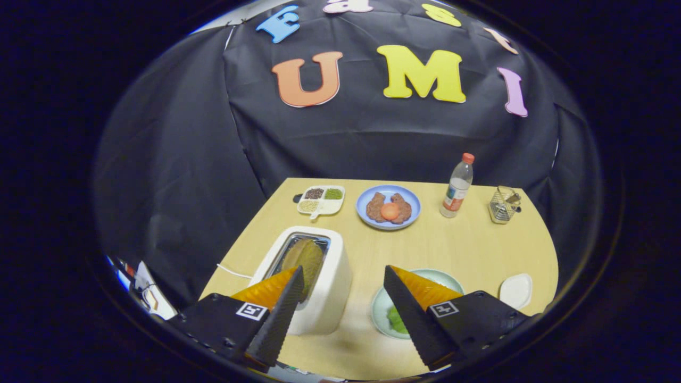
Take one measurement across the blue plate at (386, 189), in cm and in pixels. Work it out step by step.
Physical size ≈ 21.7 cm
Edge pixels: (356, 207), (421, 207)
Size in the image = 421 - 356 = 65 px
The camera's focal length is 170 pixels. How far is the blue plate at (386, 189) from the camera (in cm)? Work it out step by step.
Depth = focal length * physical size / size in the image = 170 * 21.7 / 65 = 56.8 cm
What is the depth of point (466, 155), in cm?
36.4
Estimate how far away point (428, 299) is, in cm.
7.7
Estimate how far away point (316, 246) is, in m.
0.237
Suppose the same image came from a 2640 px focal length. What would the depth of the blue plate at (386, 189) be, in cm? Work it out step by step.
Depth = focal length * physical size / size in the image = 2640 * 21.7 / 65 = 881.4 cm
